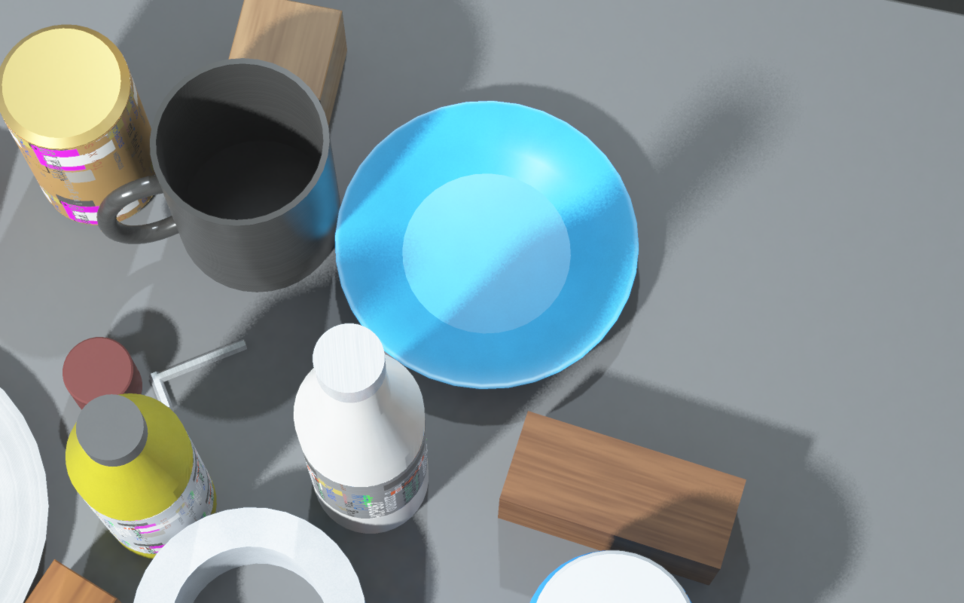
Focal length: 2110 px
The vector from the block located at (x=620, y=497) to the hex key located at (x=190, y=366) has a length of 9.5 in.
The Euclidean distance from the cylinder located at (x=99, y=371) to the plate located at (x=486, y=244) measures 8.5 in.
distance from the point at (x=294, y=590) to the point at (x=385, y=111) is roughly 10.6 in
